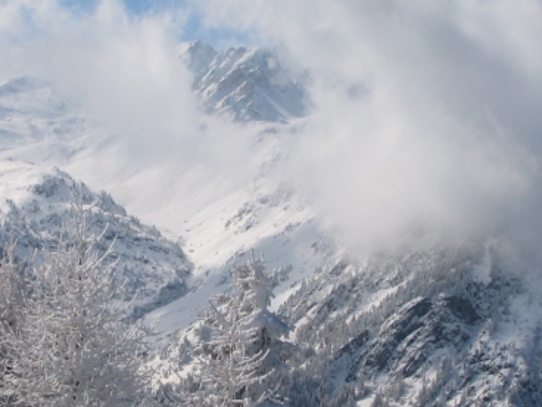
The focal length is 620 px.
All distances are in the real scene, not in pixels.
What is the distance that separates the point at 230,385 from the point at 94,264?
16.4 feet

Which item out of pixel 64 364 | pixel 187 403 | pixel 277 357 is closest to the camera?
pixel 64 364

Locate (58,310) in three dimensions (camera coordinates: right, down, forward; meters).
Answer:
(-5.25, 2.63, 15.35)

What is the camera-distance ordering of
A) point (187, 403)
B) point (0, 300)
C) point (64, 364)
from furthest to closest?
point (0, 300)
point (187, 403)
point (64, 364)

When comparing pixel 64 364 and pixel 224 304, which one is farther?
pixel 224 304

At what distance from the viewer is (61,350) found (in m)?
15.0

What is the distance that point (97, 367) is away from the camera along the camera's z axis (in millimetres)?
14919

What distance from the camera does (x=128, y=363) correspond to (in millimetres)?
15569

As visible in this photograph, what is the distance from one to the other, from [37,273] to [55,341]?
201 cm

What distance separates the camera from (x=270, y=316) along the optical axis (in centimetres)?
2147

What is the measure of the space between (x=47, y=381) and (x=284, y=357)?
9.63 meters

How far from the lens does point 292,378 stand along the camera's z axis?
22259 mm

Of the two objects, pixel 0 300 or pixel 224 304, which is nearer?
pixel 224 304

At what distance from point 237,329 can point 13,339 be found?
20.3 ft

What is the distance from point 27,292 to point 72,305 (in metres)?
18.3

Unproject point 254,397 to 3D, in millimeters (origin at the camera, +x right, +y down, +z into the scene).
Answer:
(-530, 6073, 19535)

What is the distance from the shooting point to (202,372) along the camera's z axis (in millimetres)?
17920

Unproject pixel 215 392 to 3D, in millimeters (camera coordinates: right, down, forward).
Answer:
(-1592, 5458, 17982)

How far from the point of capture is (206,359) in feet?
61.8

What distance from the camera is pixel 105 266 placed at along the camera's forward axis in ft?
56.5

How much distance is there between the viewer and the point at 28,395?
48.5ft

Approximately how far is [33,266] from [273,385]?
8652mm

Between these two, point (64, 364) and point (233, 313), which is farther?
point (233, 313)
